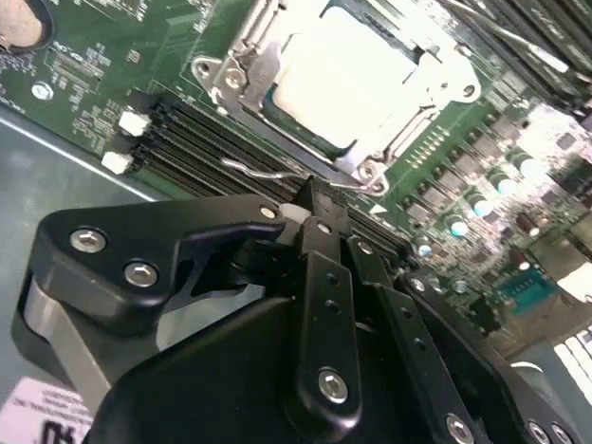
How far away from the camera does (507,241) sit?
0.20 metres

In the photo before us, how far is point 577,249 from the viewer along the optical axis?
0.18 metres

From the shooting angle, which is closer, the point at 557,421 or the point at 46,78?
the point at 557,421

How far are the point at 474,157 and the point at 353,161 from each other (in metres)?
0.06

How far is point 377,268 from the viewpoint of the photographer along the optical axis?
0.396ft

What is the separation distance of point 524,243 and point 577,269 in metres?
0.03

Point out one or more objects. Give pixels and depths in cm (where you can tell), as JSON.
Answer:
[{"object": "cpu", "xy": [344, 78], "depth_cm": 14.8}, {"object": "thin wire lever", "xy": [234, 164]}]

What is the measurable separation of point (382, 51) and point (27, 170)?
149 millimetres

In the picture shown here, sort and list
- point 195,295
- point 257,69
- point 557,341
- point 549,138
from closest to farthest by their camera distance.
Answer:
point 195,295
point 257,69
point 549,138
point 557,341

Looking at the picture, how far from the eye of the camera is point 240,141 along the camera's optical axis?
0.557 ft

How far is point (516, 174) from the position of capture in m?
0.18

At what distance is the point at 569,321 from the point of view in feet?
0.63

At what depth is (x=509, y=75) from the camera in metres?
0.15

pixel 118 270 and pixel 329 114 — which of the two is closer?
pixel 118 270

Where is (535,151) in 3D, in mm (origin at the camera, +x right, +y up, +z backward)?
(111, 33, -173)

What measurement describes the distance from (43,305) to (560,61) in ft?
0.62

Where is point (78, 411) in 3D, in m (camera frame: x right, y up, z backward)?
(-0.060, -0.052, -0.102)

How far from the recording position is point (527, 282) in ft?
0.69
